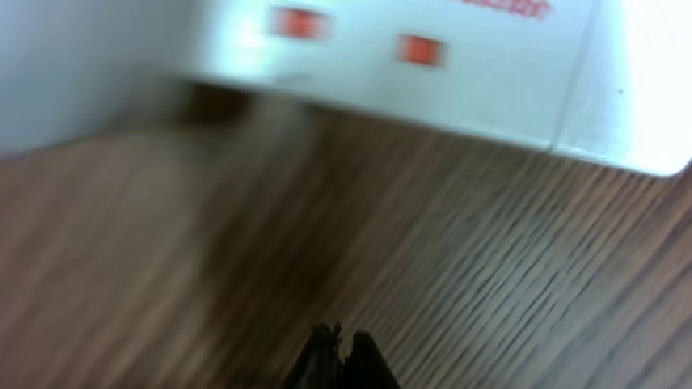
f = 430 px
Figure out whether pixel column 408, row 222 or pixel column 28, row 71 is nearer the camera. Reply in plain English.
Pixel column 28, row 71 is the nearer one.
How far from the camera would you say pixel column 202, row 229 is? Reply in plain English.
Somewhere near 0.119 m.
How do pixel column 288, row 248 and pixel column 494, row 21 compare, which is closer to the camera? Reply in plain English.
Pixel column 494, row 21 is closer to the camera.
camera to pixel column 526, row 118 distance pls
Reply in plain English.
0.089 m.
